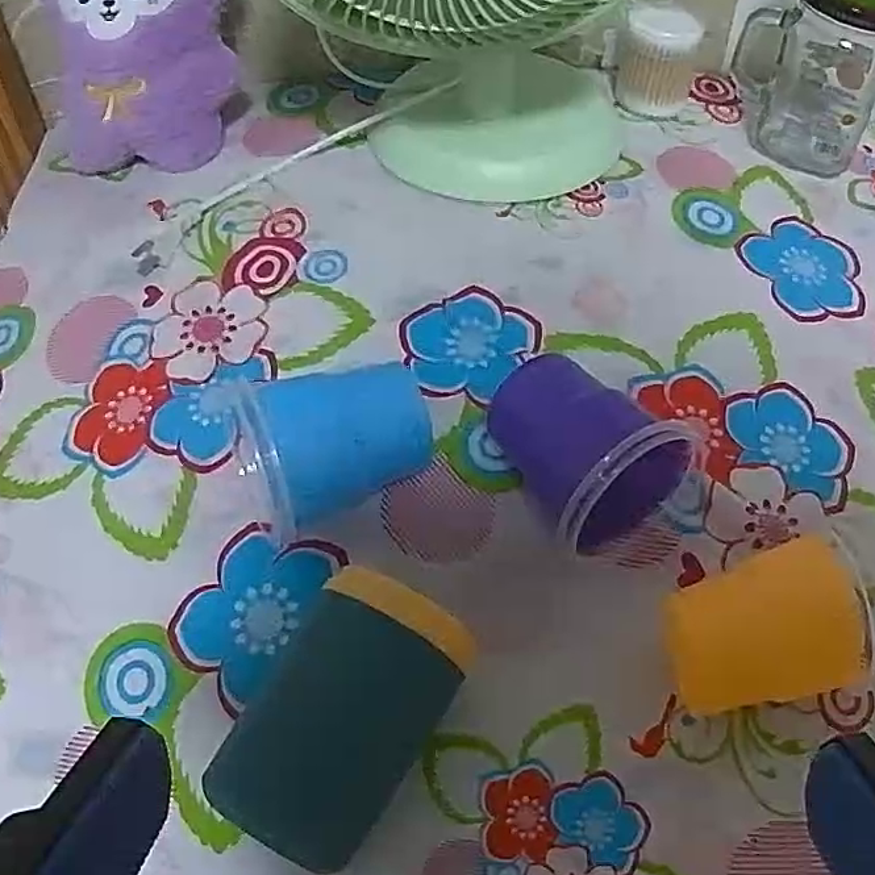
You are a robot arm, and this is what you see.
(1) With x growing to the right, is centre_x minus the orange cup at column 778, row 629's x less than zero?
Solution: yes
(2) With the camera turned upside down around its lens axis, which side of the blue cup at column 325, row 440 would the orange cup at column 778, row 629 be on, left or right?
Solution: left
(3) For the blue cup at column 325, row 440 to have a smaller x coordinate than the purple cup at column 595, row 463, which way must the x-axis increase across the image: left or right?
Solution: right
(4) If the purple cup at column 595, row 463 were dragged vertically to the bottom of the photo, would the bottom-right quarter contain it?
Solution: yes
